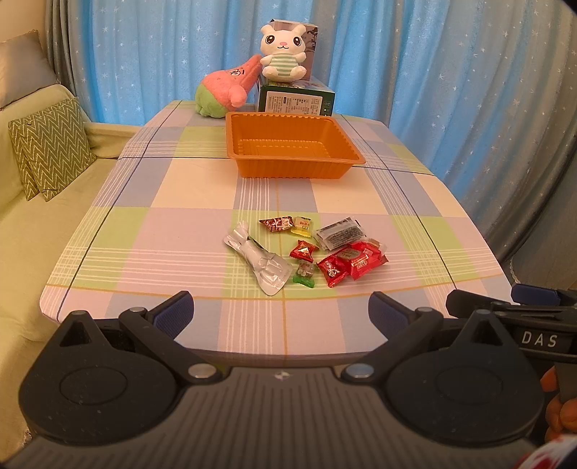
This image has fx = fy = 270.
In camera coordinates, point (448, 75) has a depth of 30.1 in.
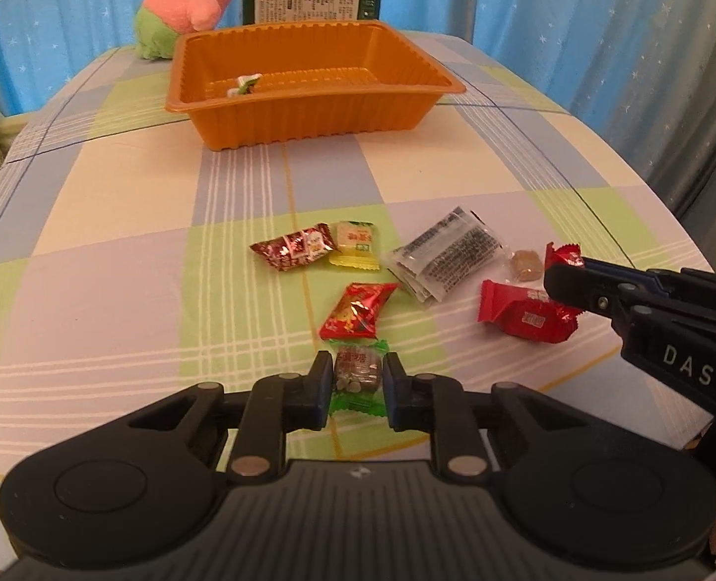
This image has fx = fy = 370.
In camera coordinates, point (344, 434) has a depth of 6.9 in.
